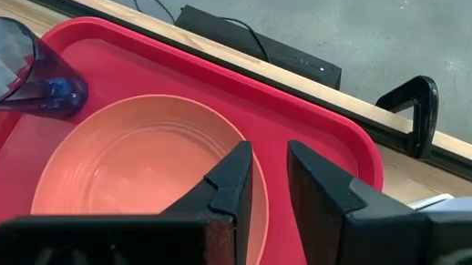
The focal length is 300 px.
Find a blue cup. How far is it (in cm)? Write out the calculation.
Pixel: (3, 63)
Opposite edges: (12, 111), (23, 24)
Size in pixels = √((23 - 12)² + (111 - 24)²) = 88 px
Actual size ≈ 8.3 cm
Distance from the camera = focal length · actual size / size in pixels = 300 · 8.3 / 88 = 28.3 cm
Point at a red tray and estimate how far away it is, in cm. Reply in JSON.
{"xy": [130, 66], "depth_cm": 39.0}
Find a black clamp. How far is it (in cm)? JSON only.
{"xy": [415, 95], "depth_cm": 35.0}
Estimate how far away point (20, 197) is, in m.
0.348
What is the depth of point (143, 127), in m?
0.359
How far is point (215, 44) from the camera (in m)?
0.397
